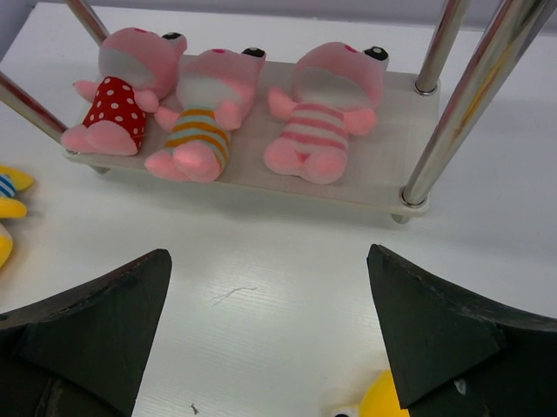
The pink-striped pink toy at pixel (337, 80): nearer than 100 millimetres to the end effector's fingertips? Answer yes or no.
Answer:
No.
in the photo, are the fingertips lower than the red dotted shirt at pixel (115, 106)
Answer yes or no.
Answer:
Yes.
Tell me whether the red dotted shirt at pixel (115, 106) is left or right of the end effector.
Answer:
Left.
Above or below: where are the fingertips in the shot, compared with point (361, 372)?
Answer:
Above.
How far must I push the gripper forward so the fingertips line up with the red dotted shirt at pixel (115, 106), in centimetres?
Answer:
27.9 centimetres.
